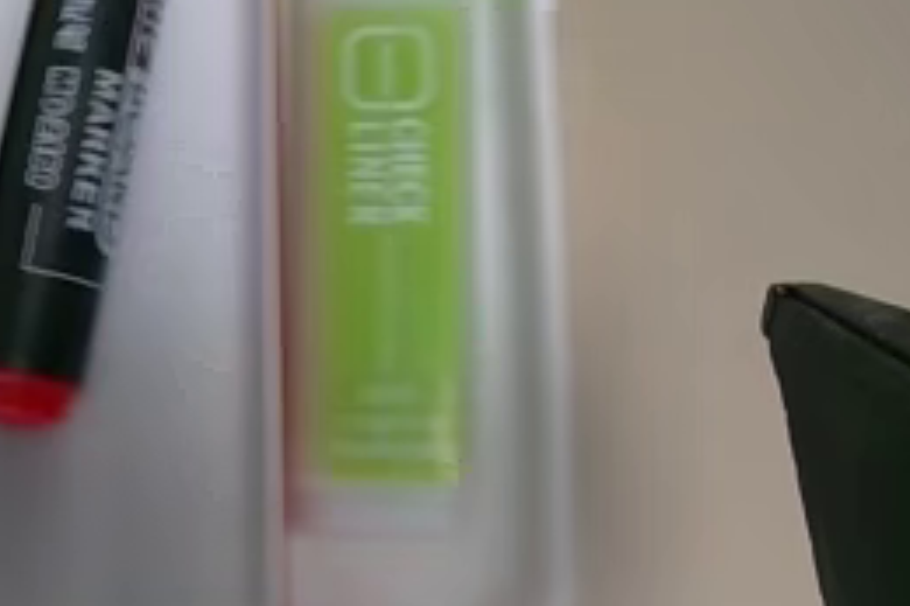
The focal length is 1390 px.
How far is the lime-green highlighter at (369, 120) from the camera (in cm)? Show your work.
Real size: about 2.3 cm
Opposite edges: (295, 120), (467, 120)
Size in the image = 467 - 295 = 172 px
Distance = focal length * real size / size in the image = 1390 * 2.3 / 172 = 18.6 cm
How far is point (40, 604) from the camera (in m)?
0.18
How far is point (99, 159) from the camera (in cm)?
18.4
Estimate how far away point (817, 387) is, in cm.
11.4
